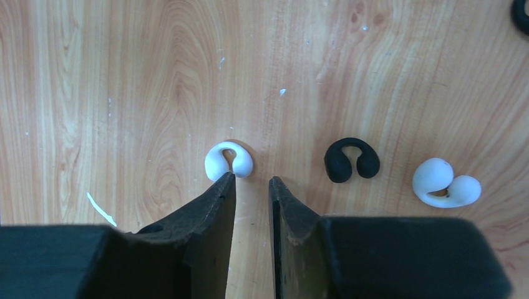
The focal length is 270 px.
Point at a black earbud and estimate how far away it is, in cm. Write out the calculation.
Location: (339, 167)
Edges: (325, 163), (377, 154)
Size in pixels = √((377 - 325)² + (163 - 154)²) = 53 px
Actual size ≈ 2.6 cm
Depth = focal length × actual size / size in pixels = 270 × 2.6 / 53 = 13.2 cm
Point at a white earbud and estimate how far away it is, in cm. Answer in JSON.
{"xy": [434, 179], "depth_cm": 12.3}
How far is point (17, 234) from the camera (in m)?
0.034
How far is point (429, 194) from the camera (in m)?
0.131
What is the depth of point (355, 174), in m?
0.144
